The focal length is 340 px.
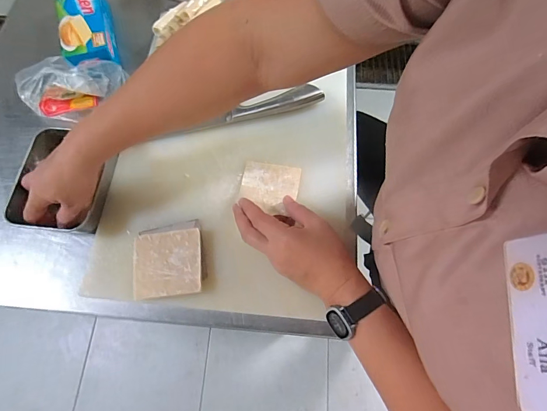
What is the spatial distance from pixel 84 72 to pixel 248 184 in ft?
0.961

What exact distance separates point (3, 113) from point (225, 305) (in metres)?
0.446

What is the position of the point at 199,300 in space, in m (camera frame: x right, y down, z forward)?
(-0.086, 0.109, 0.402)

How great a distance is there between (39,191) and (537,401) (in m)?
0.433

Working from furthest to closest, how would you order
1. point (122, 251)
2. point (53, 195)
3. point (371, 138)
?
point (371, 138)
point (122, 251)
point (53, 195)

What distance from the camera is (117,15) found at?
0.572 meters

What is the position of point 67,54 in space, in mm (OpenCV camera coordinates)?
(-299, -219, 488)

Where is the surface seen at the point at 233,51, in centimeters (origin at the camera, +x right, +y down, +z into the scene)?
(-3.3, -12.5, 27.4)

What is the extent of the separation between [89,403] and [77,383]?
0.108 m

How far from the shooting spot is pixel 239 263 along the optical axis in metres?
0.420

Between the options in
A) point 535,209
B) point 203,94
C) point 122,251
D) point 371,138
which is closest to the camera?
point 535,209

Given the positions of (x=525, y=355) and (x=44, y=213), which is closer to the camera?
(x=525, y=355)

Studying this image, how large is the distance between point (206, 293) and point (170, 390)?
3.287ft

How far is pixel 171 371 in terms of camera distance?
1.224m

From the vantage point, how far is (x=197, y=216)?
0.438 metres

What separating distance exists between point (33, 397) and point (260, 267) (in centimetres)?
130.0

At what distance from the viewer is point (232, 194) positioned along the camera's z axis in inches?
17.74

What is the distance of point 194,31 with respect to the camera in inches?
10.86

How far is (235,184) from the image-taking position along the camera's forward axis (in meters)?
0.455

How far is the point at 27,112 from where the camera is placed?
504 mm

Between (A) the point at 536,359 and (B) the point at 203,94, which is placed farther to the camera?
(B) the point at 203,94

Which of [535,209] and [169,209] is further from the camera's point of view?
[169,209]

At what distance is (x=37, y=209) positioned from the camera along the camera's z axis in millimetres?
395
